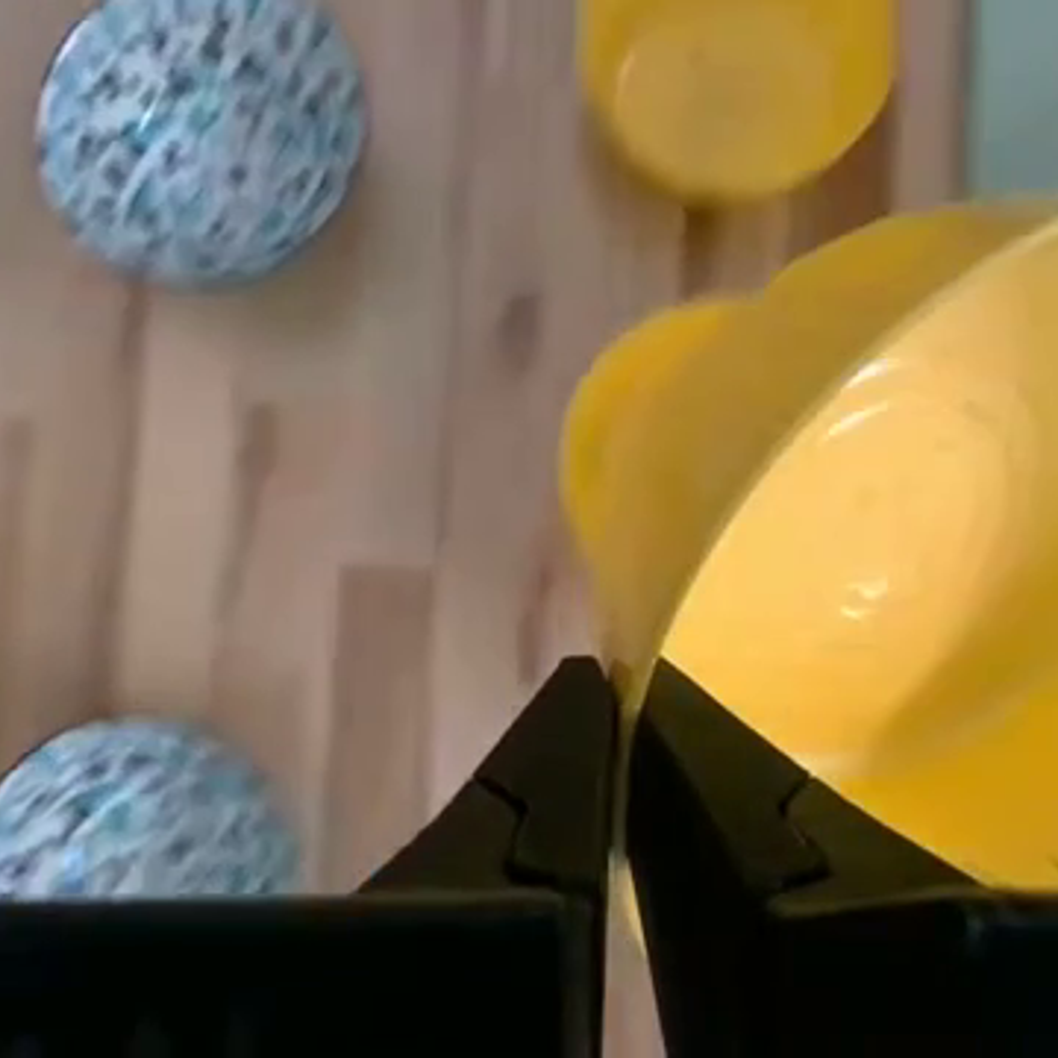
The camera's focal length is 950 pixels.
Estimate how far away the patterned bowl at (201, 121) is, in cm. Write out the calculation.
Physical size ≈ 12.3 cm
Opposite edges: (39, 142), (362, 142)
Apparent size = 362 − 39 = 323 px
Distance from the camera = focal length × physical size ÷ apparent size = 950 × 12.3 ÷ 323 = 36.2 cm
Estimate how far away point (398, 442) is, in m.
0.399
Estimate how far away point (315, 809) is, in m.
0.394
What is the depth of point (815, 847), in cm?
6.3
